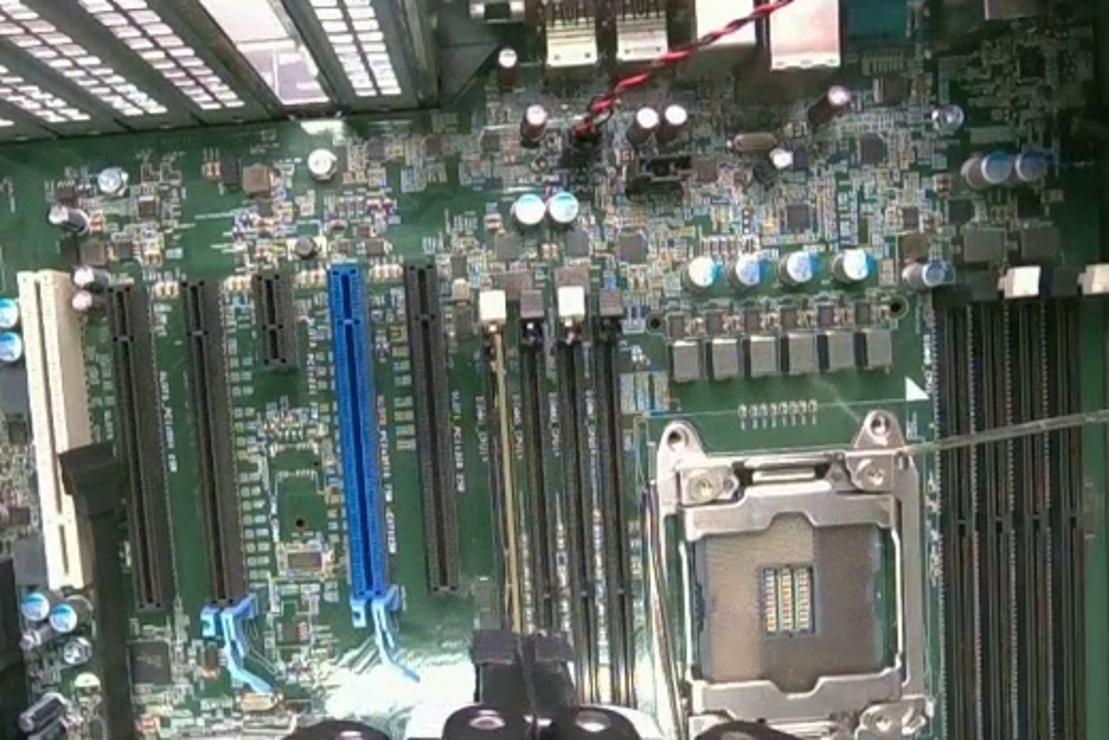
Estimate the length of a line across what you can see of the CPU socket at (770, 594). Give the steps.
Real span ≈ 6.8 cm
Edges: (684, 599), (924, 587)
Apparent span = √((924 − 684)² + (599 − 587)²) = 240 px
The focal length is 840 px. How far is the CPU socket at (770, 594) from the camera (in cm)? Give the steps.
Distance from the camera = focal length × real span / apparent span = 840 × 6.8 / 240 = 23.8 cm
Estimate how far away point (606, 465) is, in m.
0.23
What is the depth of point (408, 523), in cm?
23.8
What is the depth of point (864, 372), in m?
0.23
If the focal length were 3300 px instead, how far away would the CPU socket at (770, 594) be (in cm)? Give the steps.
Distance from the camera = focal length × real span / apparent span = 3300 × 6.8 / 240 = 93.5 cm
